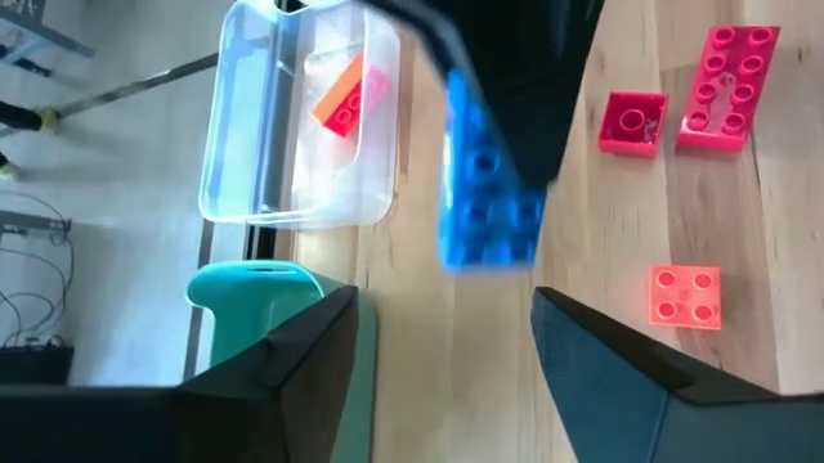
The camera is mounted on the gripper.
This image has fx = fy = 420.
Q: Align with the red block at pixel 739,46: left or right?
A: right
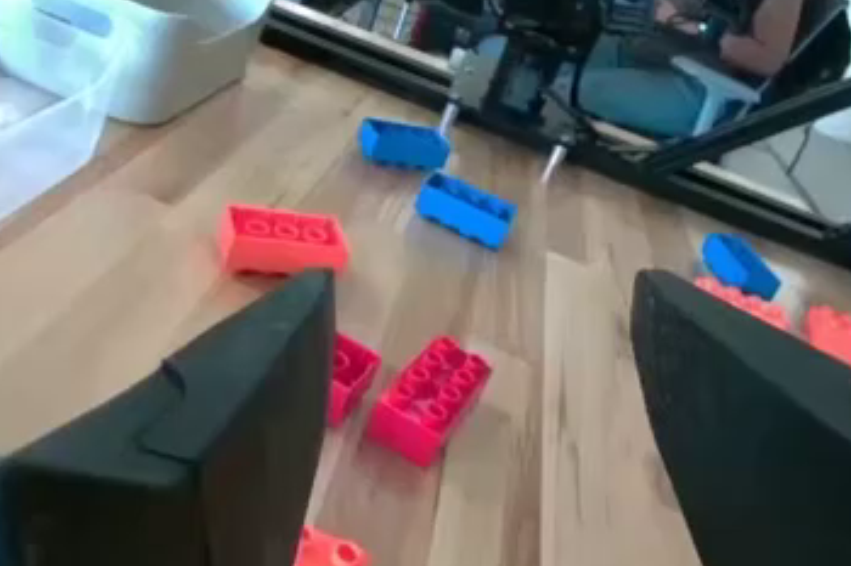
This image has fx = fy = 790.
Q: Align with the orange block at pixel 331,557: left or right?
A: left
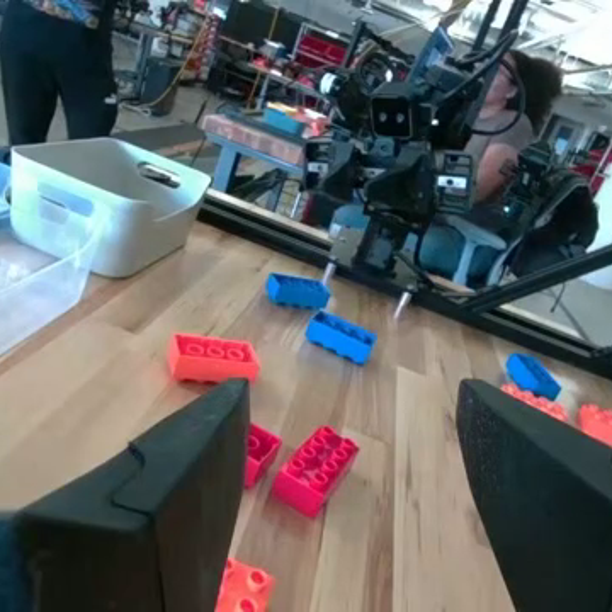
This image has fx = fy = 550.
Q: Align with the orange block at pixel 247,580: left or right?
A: left
